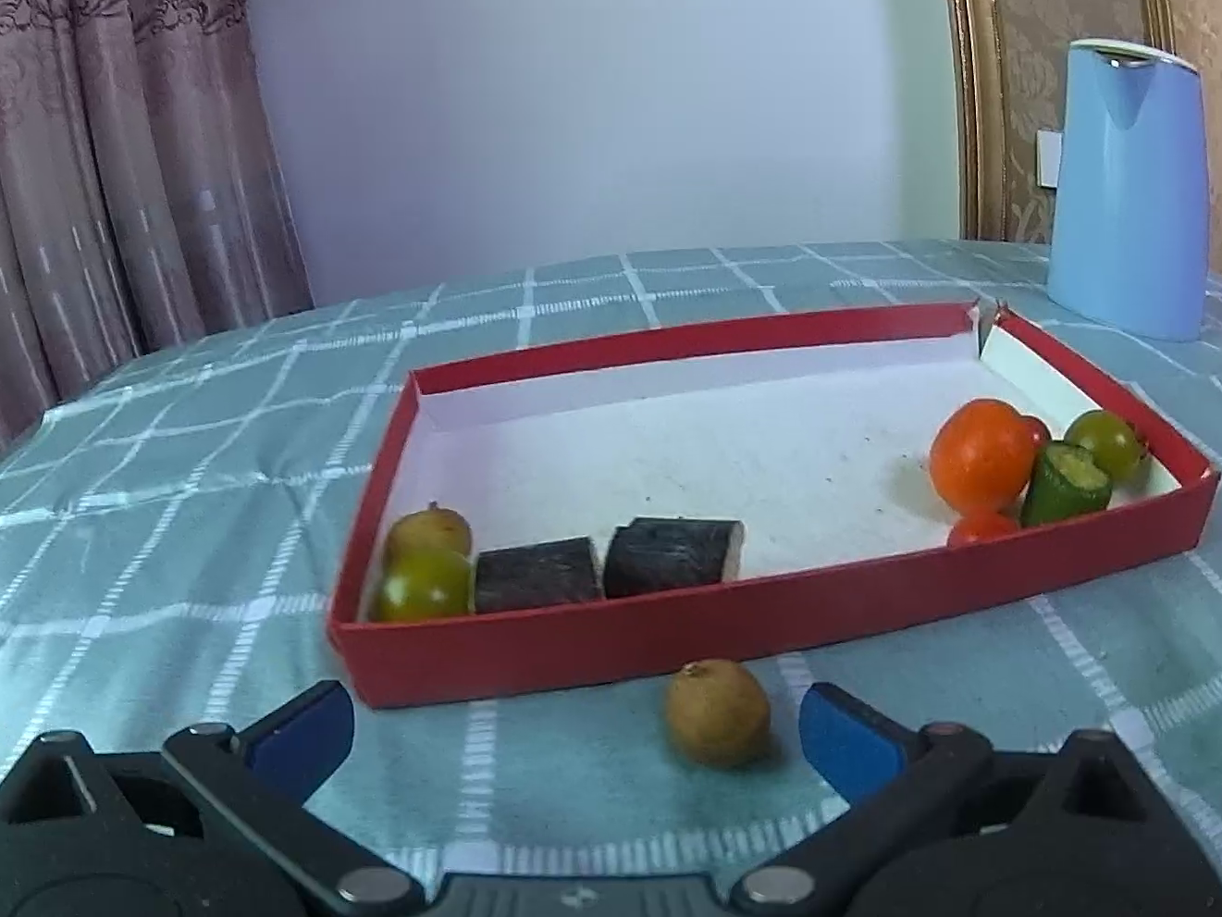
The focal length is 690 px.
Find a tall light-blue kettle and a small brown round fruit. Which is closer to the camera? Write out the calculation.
Tall light-blue kettle: at (1129, 245), depth ≈ 35.4 cm
Small brown round fruit: at (718, 712), depth ≈ 14.9 cm
Comparison: 14.9 < 35.4
Closer: small brown round fruit
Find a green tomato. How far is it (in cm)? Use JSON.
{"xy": [1104, 433], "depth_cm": 20.9}
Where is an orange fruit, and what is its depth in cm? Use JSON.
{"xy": [980, 463], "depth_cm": 20.6}
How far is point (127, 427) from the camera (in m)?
0.43
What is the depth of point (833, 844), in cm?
6.7
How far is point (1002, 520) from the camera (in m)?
0.18
